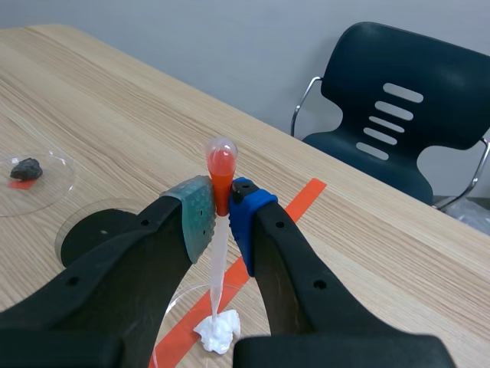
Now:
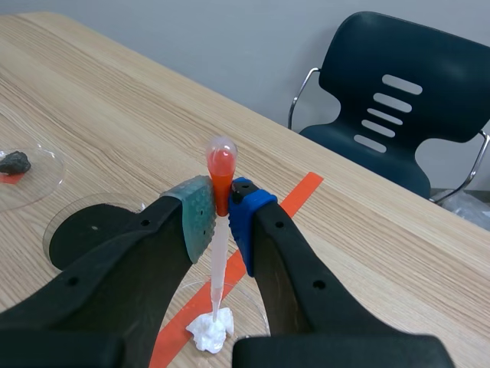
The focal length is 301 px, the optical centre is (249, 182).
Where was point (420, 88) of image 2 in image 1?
[421, 96]
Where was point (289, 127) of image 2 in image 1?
[292, 135]
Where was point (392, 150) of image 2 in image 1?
[394, 157]
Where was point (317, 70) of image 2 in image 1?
[319, 79]
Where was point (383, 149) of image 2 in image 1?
[386, 157]
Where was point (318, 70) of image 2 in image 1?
[320, 79]
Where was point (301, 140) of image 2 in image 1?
[304, 147]
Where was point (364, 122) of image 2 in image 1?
[365, 129]
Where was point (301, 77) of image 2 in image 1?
[303, 86]
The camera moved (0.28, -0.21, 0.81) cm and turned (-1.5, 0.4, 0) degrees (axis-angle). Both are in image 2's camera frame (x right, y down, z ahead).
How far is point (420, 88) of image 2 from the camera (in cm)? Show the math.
Match in image 1: (421, 96)
Lens distortion: small
With the camera's turn undone = (421, 96) rotated by (1.5, -0.4, 0) degrees = (420, 88)
Parallax in x = 420 − 420 = 0 px, too small to triangulate
Depth ≈ 81.6 cm
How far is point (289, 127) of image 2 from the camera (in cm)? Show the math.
Match in image 1: (292, 135)
Lens distortion: small
With the camera's turn undone = (292, 135) rotated by (1.5, -0.4, 0) degrees = (290, 127)
Parallax in x = 290 − 289 = 1 px, too small to triangulate
Depth ≈ 97.6 cm
